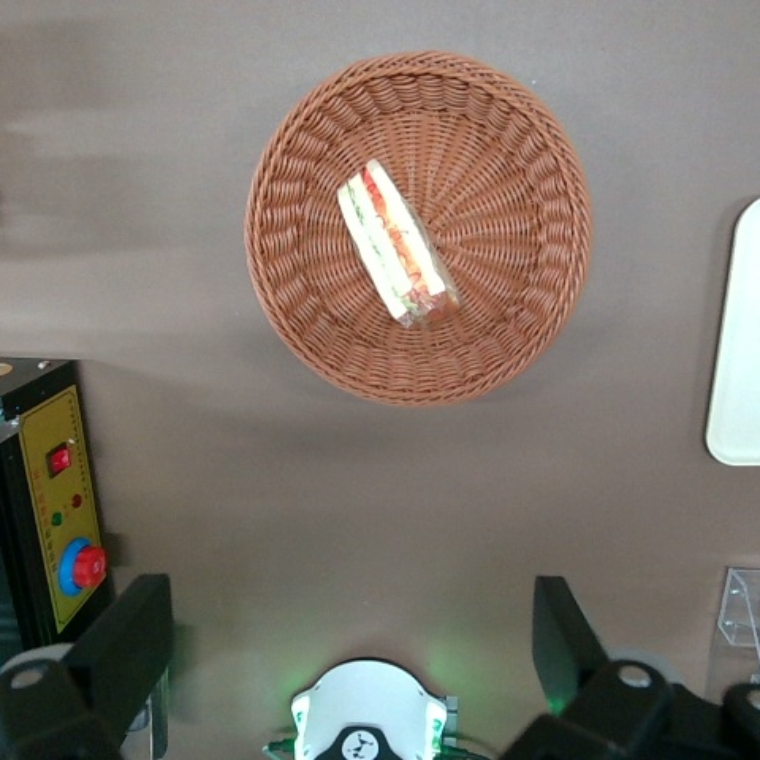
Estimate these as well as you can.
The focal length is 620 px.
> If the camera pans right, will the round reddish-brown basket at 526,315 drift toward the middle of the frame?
yes
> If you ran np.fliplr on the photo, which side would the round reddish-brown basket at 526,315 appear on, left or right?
left
